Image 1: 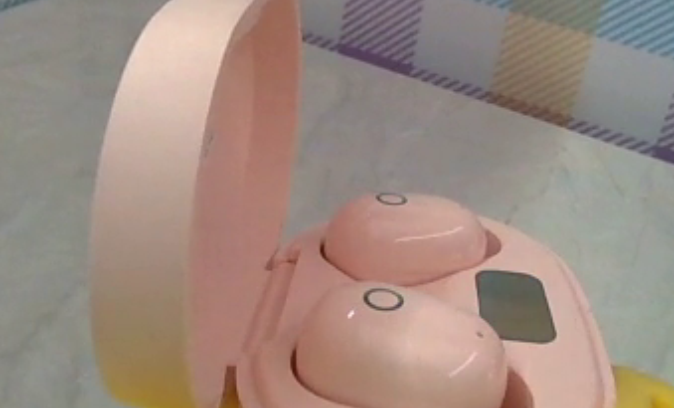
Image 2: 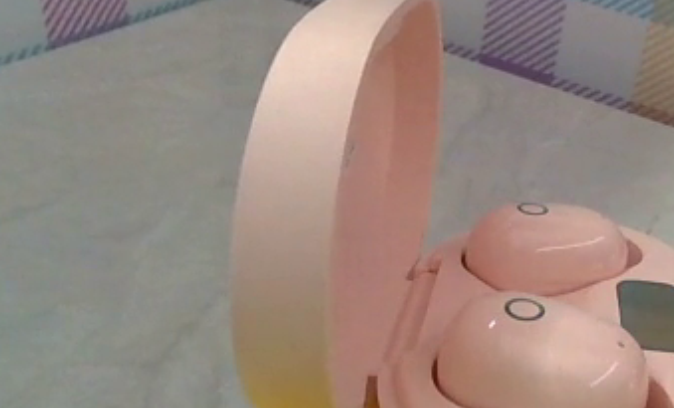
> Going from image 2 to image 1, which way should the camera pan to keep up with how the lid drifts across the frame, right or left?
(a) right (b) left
(b) left
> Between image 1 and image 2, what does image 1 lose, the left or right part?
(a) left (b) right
(a) left
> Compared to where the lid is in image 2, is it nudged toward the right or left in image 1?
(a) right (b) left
(b) left
